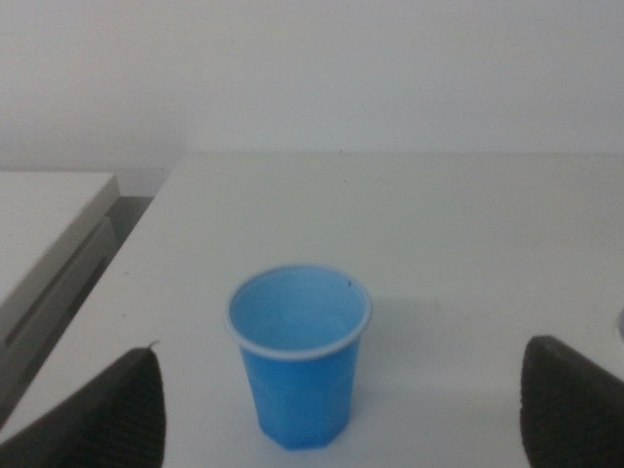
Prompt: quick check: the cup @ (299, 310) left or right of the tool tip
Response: Left.

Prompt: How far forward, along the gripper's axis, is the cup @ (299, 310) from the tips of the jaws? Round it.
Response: 17 centimeters.

